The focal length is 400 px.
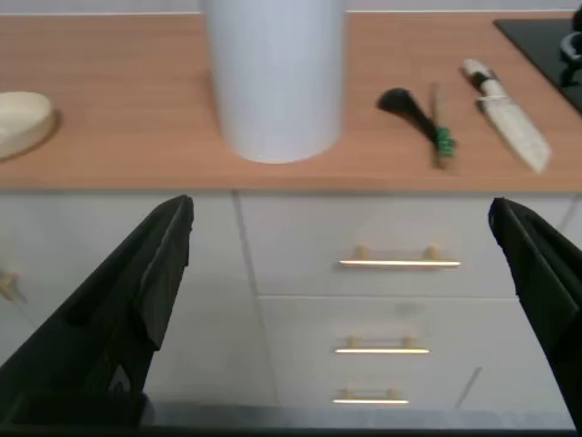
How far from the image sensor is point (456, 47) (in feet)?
2.03

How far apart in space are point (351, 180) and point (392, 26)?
46.1 cm

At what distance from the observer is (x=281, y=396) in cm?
85.9

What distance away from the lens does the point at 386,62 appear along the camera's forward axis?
582 mm

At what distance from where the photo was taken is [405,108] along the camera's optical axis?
454 millimetres

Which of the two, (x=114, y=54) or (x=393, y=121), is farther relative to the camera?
(x=114, y=54)

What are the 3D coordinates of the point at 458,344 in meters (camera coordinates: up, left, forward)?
(-0.211, -0.282, 0.645)

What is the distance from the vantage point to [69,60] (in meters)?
0.60

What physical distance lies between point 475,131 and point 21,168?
0.48 metres

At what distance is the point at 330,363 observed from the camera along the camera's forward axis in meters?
0.72

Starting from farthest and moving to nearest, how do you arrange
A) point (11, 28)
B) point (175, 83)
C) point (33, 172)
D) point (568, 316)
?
point (11, 28)
point (175, 83)
point (33, 172)
point (568, 316)

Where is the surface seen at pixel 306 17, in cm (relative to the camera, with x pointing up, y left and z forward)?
(16.2, -1.3, 31.5)

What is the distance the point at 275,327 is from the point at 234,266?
163mm

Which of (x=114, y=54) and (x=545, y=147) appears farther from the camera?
(x=114, y=54)

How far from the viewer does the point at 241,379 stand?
2.611 ft

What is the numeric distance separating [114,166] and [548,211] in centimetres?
46.5

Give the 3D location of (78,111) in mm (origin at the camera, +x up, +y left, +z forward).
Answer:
(128, 252, 483)

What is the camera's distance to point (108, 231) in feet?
1.58

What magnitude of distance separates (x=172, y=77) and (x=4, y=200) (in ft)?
0.83

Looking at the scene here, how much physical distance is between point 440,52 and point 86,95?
0.51 meters

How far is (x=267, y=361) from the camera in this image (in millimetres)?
726

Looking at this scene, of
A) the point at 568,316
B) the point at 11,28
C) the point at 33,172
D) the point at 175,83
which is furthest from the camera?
the point at 11,28

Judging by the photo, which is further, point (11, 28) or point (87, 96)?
point (11, 28)
